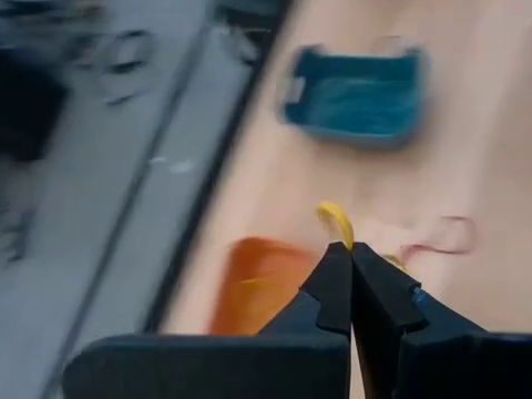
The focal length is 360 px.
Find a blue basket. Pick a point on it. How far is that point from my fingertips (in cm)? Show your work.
Where the fingertips would meet: at (347, 266), depth: about 11.0 cm
Blue basket: at (351, 103), depth: about 42.9 cm
Forward = object depth - fingertip depth = 42.9 - 11.0 = 31.9 cm
Right of the fingertips: about 3.5 cm
Down from the fingertips: about -13.9 cm
Straight-line distance = sqrt(forward^2 + right^2 + down^2) = sqrt(31.9^2 + 3.5^2 + (-13.9)^2) = 35.0 cm
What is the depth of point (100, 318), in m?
1.617
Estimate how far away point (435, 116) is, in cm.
39.5
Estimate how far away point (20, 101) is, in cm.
190.5
